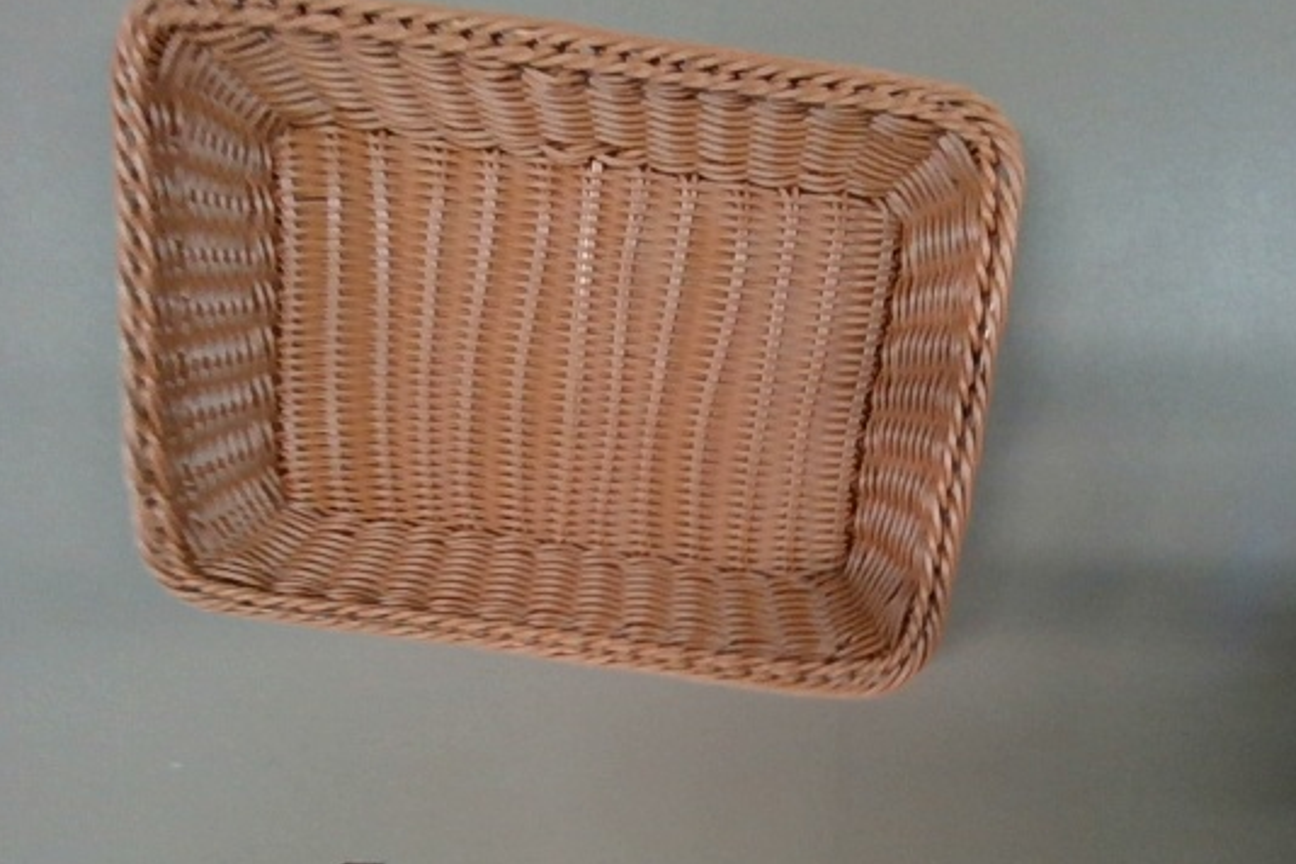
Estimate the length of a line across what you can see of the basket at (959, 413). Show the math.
Real size ≈ 34.6 cm
Edges: (119, 277), (984, 406)
Apparent size = √((984 - 119)² + (406 - 277)²) = 875 px
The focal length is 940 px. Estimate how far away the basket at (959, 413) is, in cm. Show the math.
Distance = focal length · real size / apparent size = 940 · 34.6 / 875 = 37.2 cm
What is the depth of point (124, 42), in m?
0.34
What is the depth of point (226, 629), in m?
0.47
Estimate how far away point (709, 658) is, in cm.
40.9
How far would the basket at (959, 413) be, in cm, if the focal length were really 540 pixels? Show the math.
Distance = focal length · real size / apparent size = 540 · 34.6 / 875 = 21.4 cm
